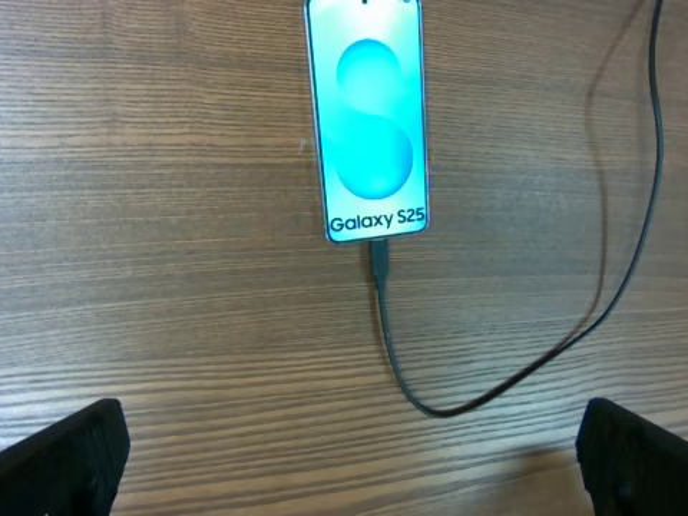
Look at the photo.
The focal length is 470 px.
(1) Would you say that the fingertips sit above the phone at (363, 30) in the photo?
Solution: No.
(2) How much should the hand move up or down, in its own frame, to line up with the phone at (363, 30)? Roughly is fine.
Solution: Up: 3 in.
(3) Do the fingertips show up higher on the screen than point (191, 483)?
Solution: Yes.
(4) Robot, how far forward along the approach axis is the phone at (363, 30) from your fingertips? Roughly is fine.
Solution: Roughly 9 in.
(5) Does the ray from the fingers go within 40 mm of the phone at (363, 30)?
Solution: No.
